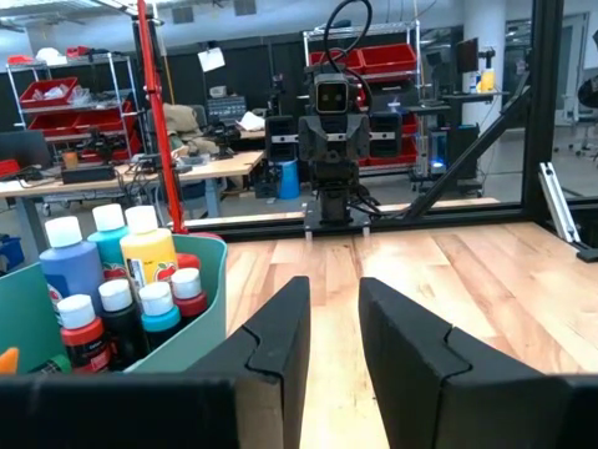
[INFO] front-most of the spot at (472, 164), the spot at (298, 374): The spot at (298, 374).
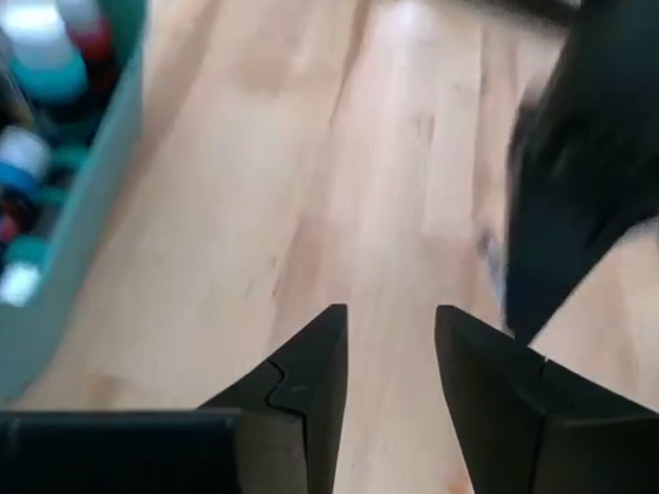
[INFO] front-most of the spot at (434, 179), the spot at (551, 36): The spot at (434, 179).
